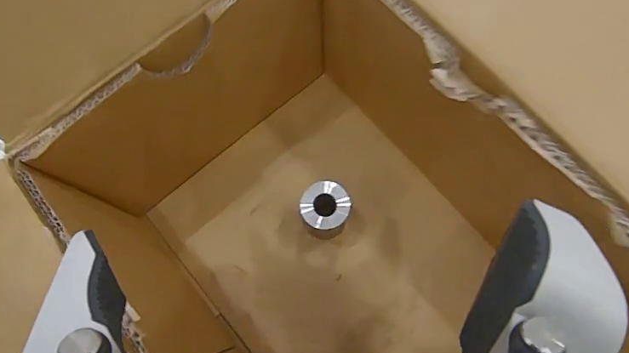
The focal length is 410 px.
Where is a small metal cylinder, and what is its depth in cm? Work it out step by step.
Location: (323, 206)
Endpoints: (306, 227), (344, 189)
Apparent span = √((344 − 306)² + (227 − 189)²) = 54 px
Real span ≈ 4.1 cm
Distance from the camera = focal length × real span ÷ apparent span = 410 × 4.1 ÷ 54 = 31.1 cm
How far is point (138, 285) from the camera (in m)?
0.250
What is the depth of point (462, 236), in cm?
35.3
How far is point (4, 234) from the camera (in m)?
0.204
